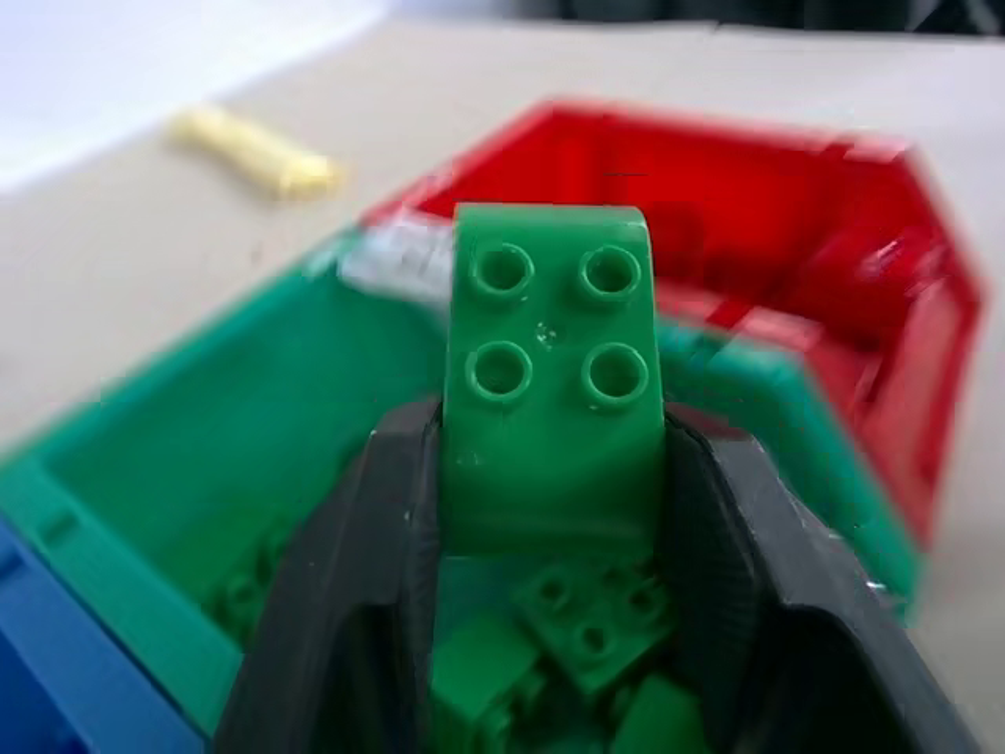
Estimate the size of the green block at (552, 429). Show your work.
True size ≈ 5.1 cm
Edge pixels: (550, 552), (557, 208)
Size in pixels = √((557 - 550)² + (552 - 208)²) = 344 px
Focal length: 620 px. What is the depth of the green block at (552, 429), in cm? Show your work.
Distance from the camera = focal length · true size / size in pixels = 620 · 5.1 / 344 = 9.2 cm
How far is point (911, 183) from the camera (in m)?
0.198
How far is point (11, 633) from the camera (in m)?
0.114
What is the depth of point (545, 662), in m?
0.148
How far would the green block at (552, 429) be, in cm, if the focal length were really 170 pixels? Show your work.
Distance from the camera = focal length · true size / size in pixels = 170 · 5.1 / 344 = 2.5 cm
